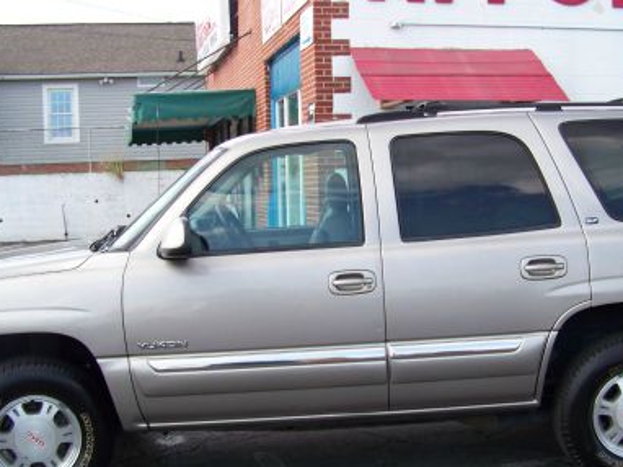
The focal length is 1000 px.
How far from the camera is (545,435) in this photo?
6323 millimetres

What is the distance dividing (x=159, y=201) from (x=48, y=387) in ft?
3.73

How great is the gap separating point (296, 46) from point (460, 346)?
9658mm

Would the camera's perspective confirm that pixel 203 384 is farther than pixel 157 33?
No

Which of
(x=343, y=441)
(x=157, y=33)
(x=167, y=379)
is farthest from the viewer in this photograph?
(x=157, y=33)

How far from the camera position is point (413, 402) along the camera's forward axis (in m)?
4.97

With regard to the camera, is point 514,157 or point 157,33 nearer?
point 514,157

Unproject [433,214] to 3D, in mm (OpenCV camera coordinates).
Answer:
(614, -95, 5055)

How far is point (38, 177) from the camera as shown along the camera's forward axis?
25.9 meters

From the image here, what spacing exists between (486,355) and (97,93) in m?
29.7

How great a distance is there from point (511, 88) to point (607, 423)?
8.00 metres

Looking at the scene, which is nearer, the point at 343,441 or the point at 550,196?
the point at 550,196

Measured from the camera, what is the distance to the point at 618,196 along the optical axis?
5.16m

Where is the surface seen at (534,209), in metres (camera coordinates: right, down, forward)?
(1.14, -0.12, 5.09)

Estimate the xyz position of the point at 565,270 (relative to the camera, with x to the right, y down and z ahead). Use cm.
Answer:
(127, 18, 497)

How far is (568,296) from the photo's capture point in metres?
4.96

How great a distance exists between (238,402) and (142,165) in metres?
25.2

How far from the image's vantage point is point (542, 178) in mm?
5143

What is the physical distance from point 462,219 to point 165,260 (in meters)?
1.49

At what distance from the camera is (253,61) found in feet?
55.7

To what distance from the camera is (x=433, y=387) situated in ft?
16.2

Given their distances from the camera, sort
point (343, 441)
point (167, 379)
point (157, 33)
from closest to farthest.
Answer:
1. point (167, 379)
2. point (343, 441)
3. point (157, 33)

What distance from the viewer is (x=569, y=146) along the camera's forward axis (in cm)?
523
